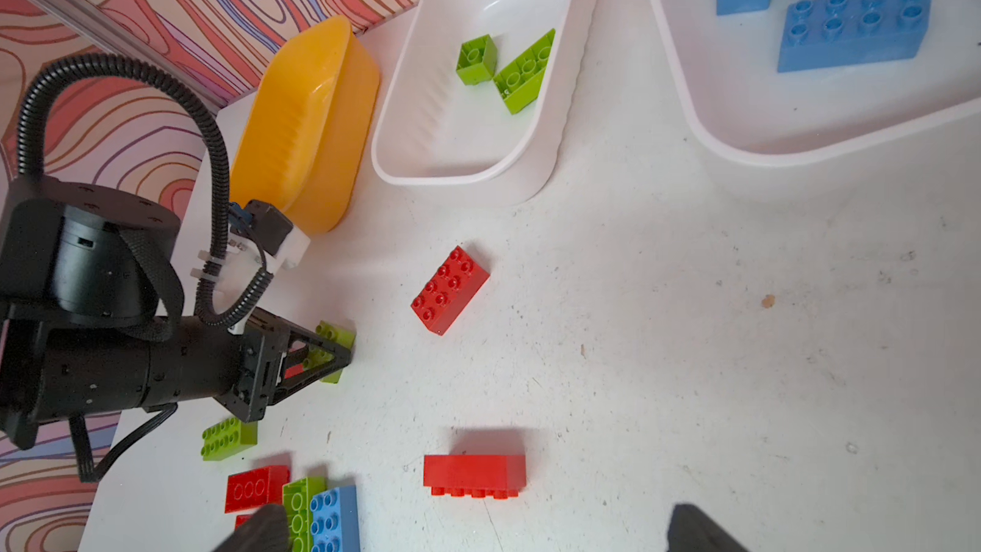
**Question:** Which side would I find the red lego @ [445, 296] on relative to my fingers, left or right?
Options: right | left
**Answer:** left

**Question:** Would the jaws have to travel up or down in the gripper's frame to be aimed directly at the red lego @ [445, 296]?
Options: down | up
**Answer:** down

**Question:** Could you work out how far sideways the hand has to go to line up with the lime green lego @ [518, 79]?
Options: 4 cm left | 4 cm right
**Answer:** 4 cm right

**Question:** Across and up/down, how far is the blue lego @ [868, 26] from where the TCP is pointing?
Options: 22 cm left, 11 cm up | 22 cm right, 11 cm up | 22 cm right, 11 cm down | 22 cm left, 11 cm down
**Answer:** 22 cm right, 11 cm up

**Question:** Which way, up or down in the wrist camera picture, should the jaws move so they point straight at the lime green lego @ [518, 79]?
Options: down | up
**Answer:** up

